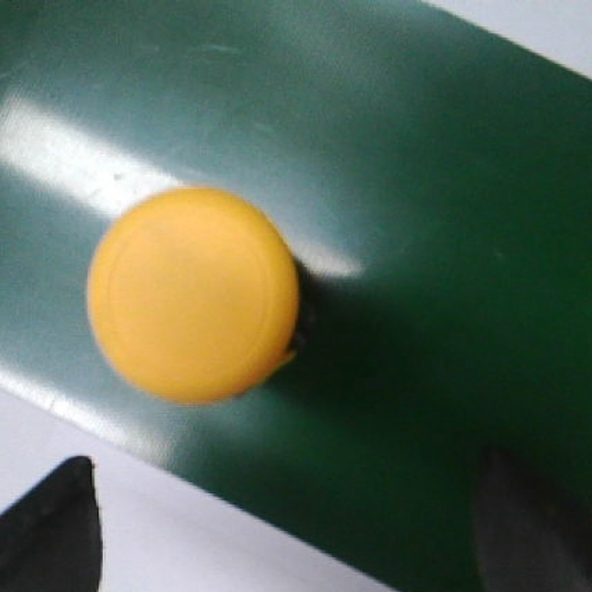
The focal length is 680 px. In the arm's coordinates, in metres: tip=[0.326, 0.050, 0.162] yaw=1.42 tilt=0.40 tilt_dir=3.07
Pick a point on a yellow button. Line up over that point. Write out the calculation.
Yellow button: pixel (193, 285)
Going straight down, the gripper lands at: (308, 441)
Gap right in the image ≈ -0.016 m
Gap up in the image ≈ 0.037 m
Image right, in the arm's axes = (cos(yaw), sin(yaw)) = (cos(1.42), sin(1.42)) = (0.150, 0.989)
Image up, in the arm's axes = (-sin(yaw), cos(yaw)) = (-0.989, 0.150)
Move = gap right × image right + gap up × image up = -0.016 × (0.150, 0.989) + 0.037 × (-0.989, 0.150) = (-0.039, -0.010) m
New position = tip + move = (0.326, 0.050) + (-0.039, -0.010) = (0.287, 0.040) m
Distance to move = √((-0.039)² + (-0.010)²) = 0.040 m
Lined up to begin with (within 0.02 m)? 0.040 ≥ 0.02, so no
